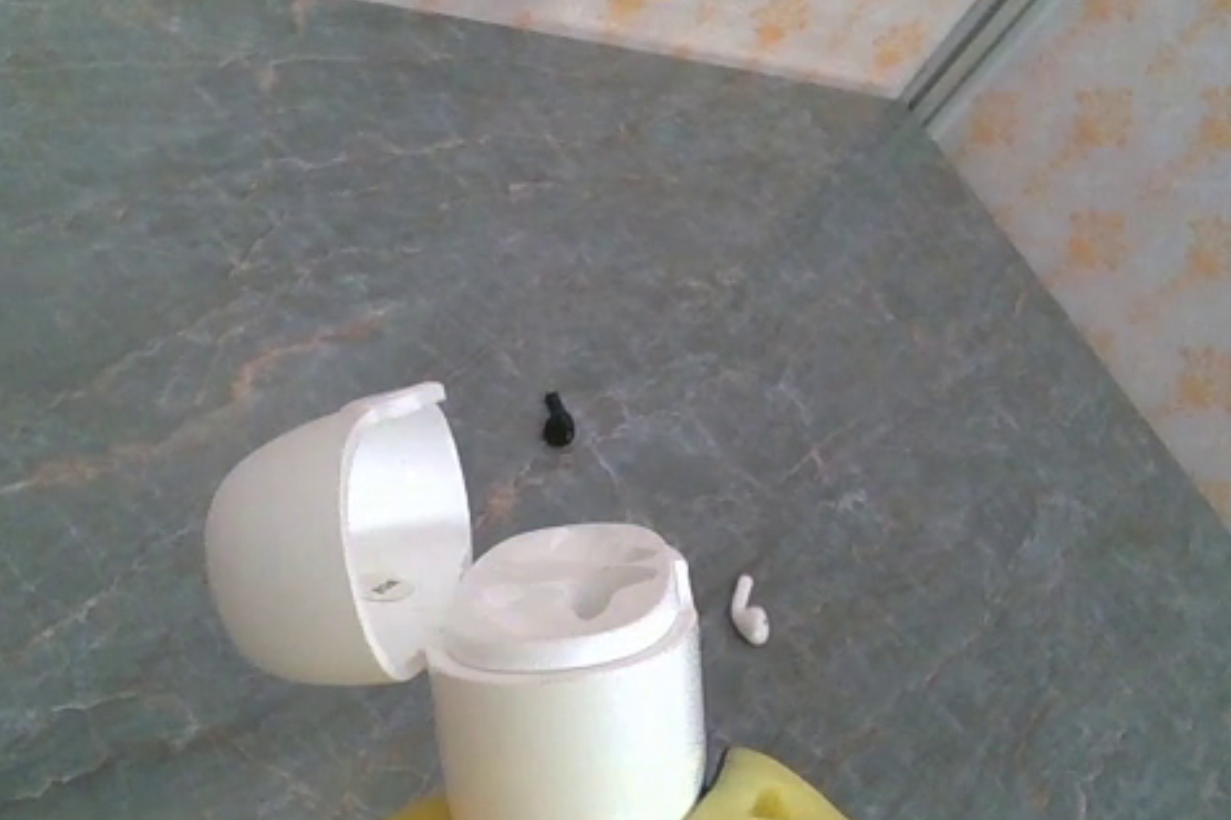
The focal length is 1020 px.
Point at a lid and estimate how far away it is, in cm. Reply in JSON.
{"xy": [338, 530], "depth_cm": 7.0}
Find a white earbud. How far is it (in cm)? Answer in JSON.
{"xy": [746, 616], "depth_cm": 44.4}
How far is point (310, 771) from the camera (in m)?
0.328
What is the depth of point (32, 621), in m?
0.315
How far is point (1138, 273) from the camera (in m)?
0.788
